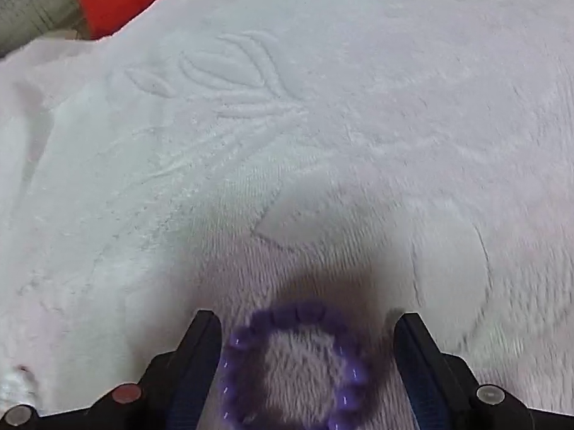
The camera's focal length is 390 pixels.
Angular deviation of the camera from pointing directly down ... 38°
